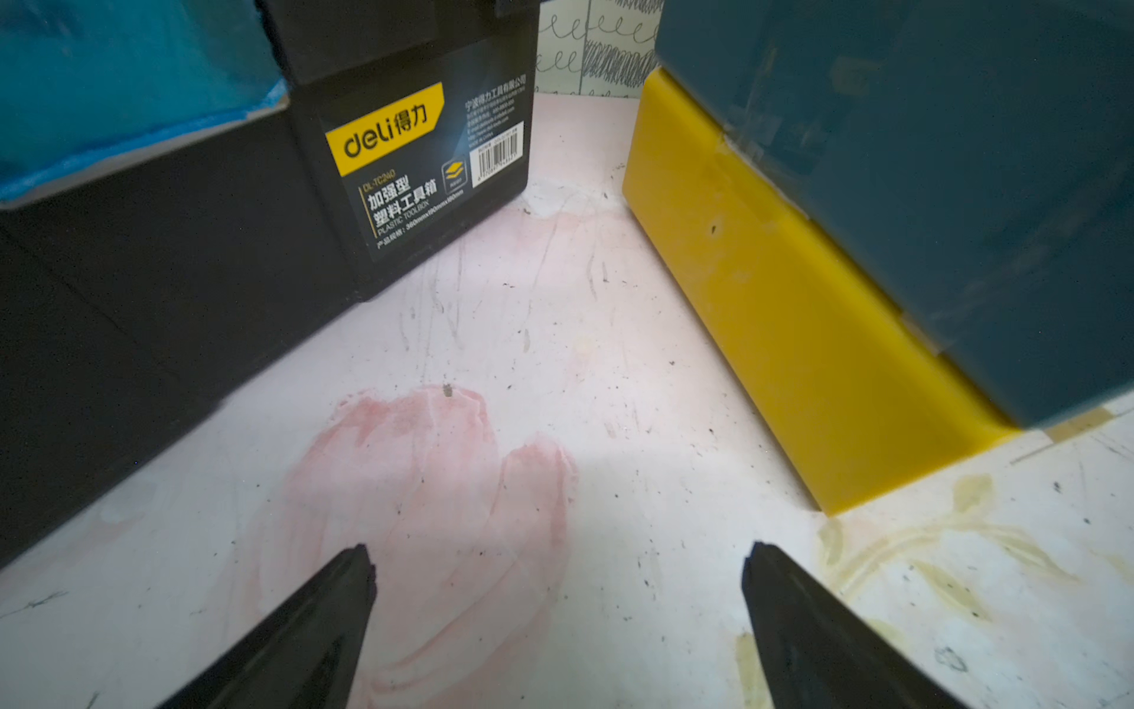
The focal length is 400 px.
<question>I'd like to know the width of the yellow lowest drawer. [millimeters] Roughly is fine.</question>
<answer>68</answer>
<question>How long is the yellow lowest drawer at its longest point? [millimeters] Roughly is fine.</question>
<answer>196</answer>
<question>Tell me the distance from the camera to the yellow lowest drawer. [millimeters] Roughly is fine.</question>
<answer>129</answer>
